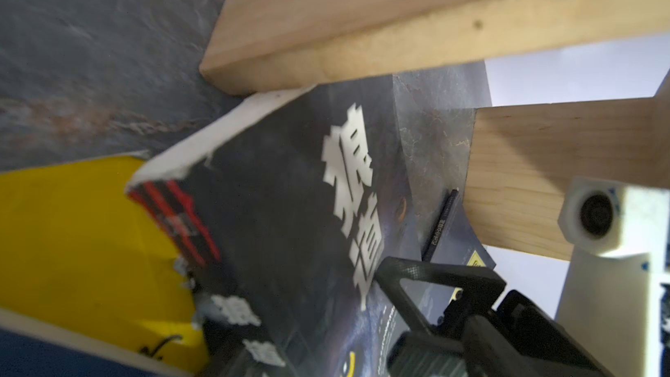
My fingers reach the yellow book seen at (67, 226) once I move 6.7 cm to the left, 4.9 cm up and 0.8 cm back.
